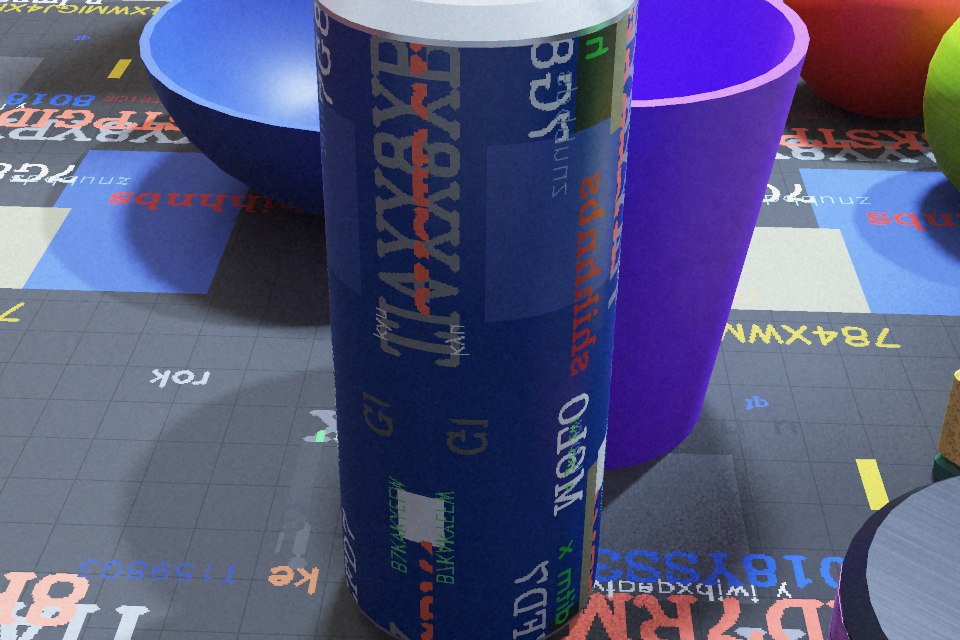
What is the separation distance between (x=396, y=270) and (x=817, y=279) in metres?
0.207

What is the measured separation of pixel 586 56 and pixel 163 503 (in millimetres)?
159

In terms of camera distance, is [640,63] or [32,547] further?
[640,63]

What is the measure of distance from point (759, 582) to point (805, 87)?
277mm

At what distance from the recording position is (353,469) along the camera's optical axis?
10.32 inches

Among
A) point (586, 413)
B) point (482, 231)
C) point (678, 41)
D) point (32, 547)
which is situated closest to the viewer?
point (482, 231)

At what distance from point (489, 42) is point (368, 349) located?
0.206 feet

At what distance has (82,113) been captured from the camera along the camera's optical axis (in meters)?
0.498

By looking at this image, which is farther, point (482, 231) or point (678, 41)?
point (678, 41)

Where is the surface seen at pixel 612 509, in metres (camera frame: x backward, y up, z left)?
(-0.316, -0.043, -0.030)

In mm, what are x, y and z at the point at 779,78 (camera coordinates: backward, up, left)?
(-277, 48, -60)

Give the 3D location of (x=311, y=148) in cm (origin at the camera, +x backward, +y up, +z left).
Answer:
(-37.3, 4.6, 4.5)

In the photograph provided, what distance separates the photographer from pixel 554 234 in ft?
0.740

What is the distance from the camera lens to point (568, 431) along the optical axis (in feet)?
0.822

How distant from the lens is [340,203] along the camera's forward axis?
232mm

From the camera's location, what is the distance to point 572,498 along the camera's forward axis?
10.26 inches

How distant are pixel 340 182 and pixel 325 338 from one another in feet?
0.488

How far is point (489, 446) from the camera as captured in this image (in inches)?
9.62

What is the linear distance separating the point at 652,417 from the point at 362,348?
10.0 cm

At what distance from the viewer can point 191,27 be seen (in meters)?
0.457

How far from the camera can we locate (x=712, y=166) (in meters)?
0.278

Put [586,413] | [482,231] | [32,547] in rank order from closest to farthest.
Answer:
[482,231], [586,413], [32,547]
